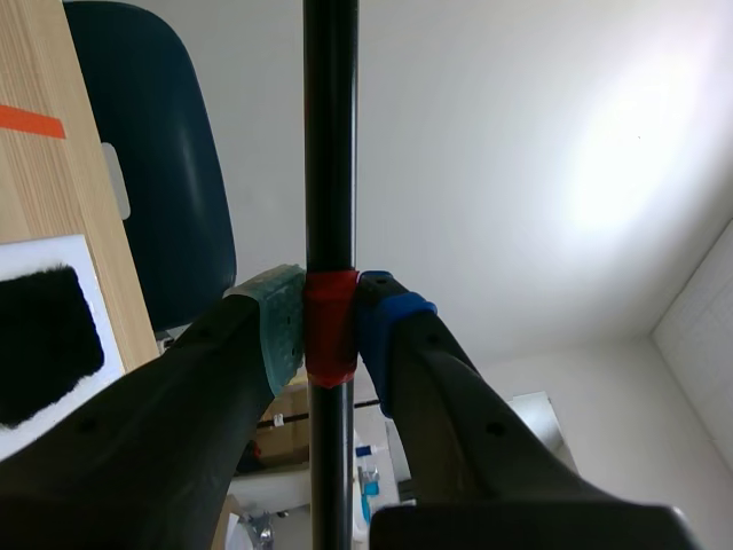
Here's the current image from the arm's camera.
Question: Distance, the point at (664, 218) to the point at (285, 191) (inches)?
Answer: 61.3 in

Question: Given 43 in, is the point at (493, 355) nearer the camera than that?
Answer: no

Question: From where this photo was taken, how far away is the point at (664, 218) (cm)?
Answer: I'd estimate 185.7 cm.

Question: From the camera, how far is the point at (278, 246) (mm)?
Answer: 1641 mm, roughly.

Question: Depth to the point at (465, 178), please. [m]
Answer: 1.542 m from the camera.

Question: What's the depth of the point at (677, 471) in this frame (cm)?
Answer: Its depth is about 229.2 cm.

